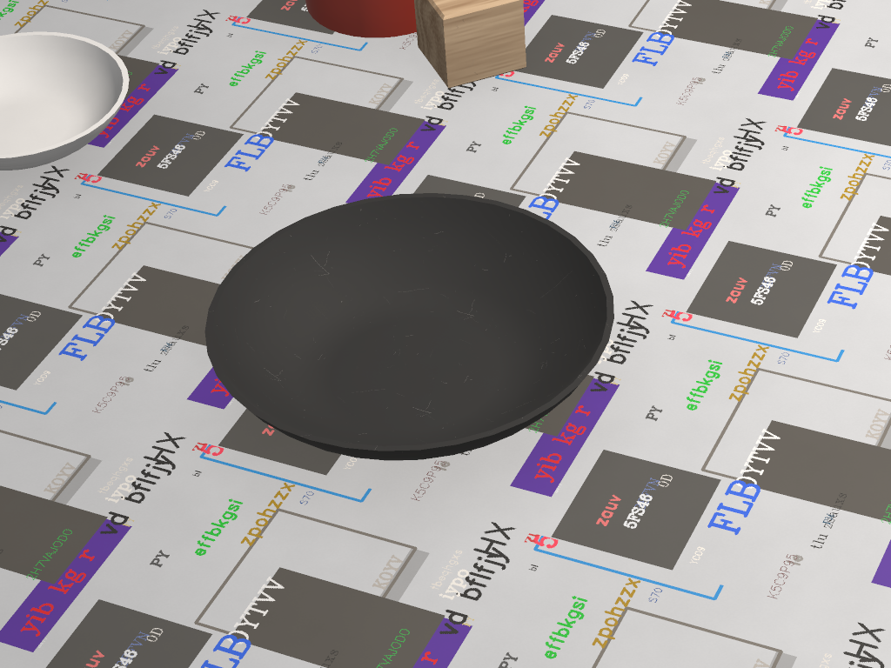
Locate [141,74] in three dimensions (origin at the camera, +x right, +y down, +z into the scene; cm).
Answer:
(-15.7, -13.4, 125.6)

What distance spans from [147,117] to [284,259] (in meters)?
0.18

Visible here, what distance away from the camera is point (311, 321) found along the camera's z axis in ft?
3.52

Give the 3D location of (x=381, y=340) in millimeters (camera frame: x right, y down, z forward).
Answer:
(-28, 3, 1069)

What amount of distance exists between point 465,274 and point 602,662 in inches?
9.18

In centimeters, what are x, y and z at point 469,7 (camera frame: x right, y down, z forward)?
(1.2, -16.2, 120.6)

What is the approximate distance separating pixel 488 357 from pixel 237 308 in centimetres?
11.1

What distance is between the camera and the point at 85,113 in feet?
4.01

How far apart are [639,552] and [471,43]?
0.35 meters

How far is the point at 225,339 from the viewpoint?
1.04m

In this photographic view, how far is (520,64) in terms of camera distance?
123.4 centimetres

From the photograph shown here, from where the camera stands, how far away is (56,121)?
4.002 feet

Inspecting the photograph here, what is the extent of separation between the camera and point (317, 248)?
1.09m

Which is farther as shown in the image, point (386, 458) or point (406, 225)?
point (406, 225)

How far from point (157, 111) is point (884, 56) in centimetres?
36.9

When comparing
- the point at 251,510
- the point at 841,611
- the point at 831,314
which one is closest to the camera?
the point at 841,611

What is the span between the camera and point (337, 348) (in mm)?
1067

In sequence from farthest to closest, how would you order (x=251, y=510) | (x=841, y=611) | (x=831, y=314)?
1. (x=831, y=314)
2. (x=251, y=510)
3. (x=841, y=611)

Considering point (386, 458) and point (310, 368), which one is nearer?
point (386, 458)

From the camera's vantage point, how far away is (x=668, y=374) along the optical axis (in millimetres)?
1045

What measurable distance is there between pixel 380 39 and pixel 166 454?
328mm

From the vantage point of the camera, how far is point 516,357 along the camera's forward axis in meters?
1.05
